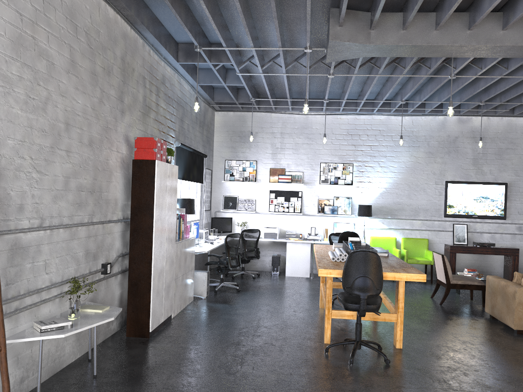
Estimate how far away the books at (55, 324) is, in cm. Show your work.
Edges: (33, 327), (71, 321)
True size ≈ 31.4 cm
Apparent size = √((71 - 33)² + (327 - 321)²) = 38 px
Focal length ≈ 450 px
Distance from the camera = focal length × true size / apparent size = 450 × 31.4 / 38 = 371.8 cm
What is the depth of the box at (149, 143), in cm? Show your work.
Edges: (134, 142), (161, 143)
True size ≈ 31.3 cm
Apparent size = √((161 - 134)² + (143 - 142)²) = 27 px
Distance from the camera = focal length × true size / apparent size = 450 × 31.3 / 27 = 521.7 cm
